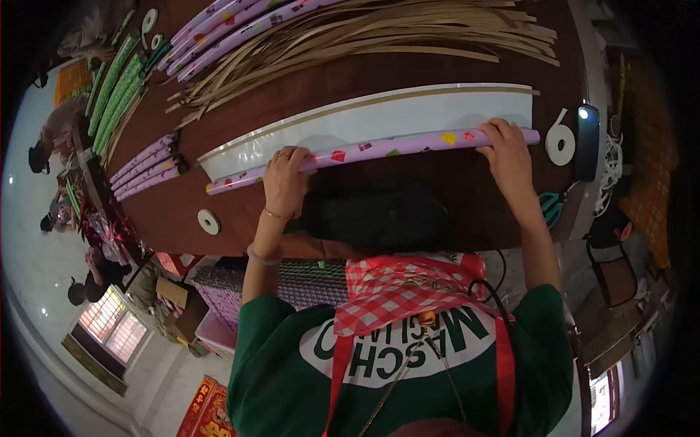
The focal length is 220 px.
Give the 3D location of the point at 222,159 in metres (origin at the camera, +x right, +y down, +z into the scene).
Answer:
(-0.279, -0.145, 0.448)

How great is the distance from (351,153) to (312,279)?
2.655 feet

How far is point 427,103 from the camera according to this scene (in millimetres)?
297

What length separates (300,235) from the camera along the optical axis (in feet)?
1.678

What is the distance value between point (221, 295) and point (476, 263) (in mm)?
1415

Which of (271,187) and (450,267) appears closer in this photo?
(271,187)

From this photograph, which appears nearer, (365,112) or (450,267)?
(365,112)

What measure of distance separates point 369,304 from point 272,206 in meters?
0.213

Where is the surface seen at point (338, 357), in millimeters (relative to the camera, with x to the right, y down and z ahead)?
(-5, 138, 198)

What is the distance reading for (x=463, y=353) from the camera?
0.168 metres

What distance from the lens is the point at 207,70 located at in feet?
1.029

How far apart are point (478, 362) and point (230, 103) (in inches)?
21.91

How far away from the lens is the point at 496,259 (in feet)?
4.251

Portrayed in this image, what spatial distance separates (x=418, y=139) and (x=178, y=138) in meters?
0.569

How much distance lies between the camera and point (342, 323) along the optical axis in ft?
0.828

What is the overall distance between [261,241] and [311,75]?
11.49 inches

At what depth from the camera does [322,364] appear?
200 millimetres

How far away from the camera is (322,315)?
0.906ft

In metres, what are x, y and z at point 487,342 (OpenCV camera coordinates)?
(0.149, 0.124, 0.171)

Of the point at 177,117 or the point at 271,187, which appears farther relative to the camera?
the point at 177,117

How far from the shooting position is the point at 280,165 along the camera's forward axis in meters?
0.346
